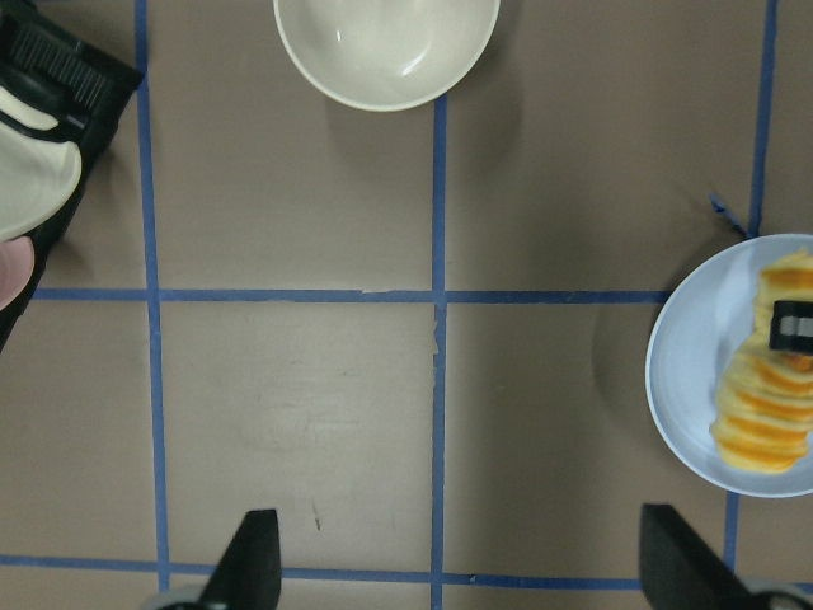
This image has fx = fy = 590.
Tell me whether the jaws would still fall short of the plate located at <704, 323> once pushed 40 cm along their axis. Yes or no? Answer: no
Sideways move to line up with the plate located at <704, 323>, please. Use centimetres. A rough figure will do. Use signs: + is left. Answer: -22
